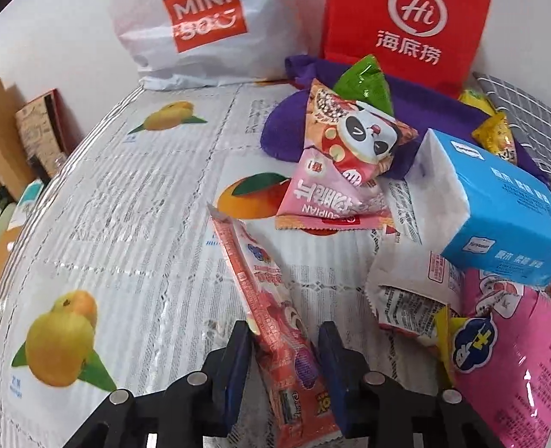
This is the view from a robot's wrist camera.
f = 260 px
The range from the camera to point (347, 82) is twenty-five centimetres.
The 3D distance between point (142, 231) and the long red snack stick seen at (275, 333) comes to eleven centimetres.
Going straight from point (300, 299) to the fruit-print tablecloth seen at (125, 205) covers fourteen centimetres.
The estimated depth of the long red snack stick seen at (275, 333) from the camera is ten centimetres.
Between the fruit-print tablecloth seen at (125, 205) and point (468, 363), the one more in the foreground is point (468, 363).
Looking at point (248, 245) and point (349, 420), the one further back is point (248, 245).
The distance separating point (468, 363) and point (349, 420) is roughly seven centimetres.
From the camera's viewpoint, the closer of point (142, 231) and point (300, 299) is point (300, 299).
